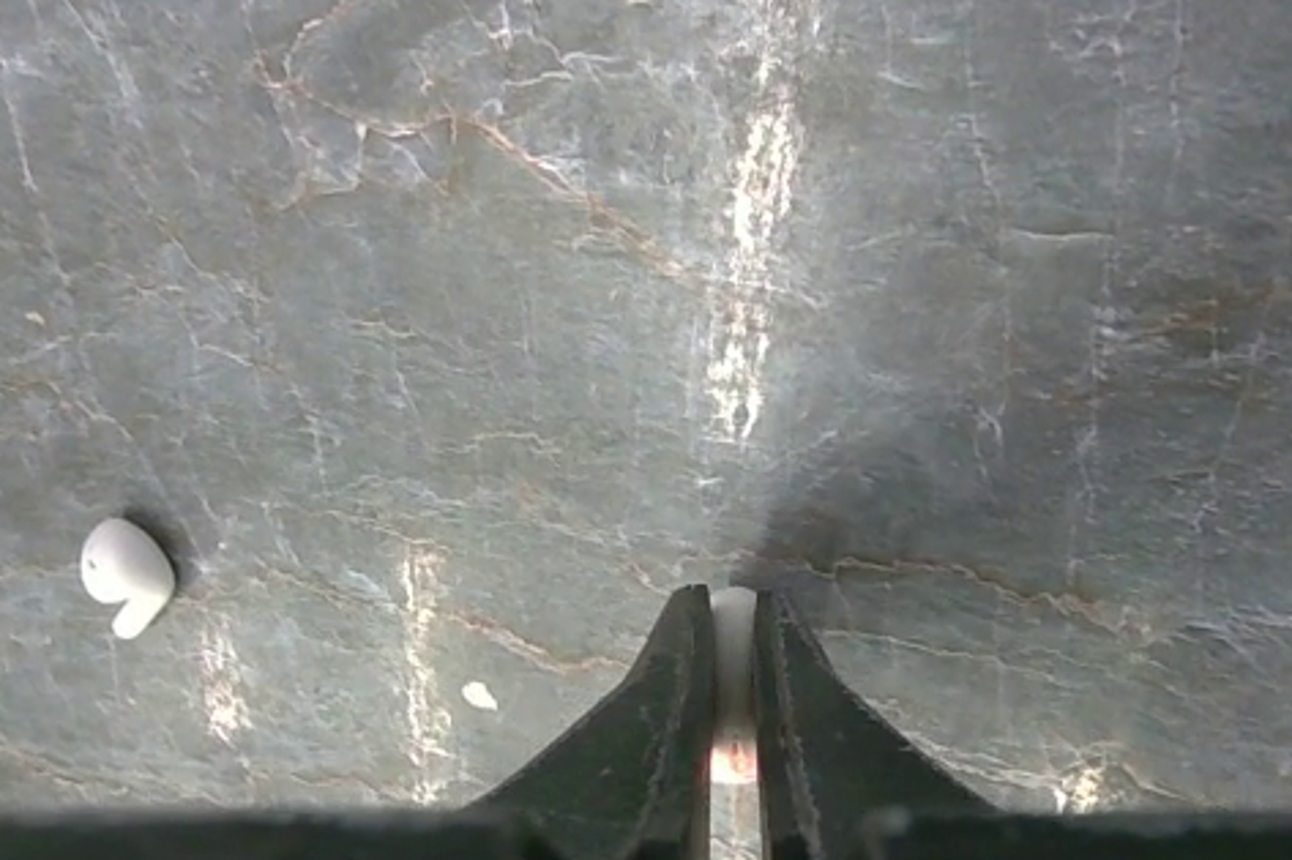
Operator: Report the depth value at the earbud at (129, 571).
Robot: 209 millimeters.
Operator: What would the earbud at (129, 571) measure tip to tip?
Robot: 21 millimeters.
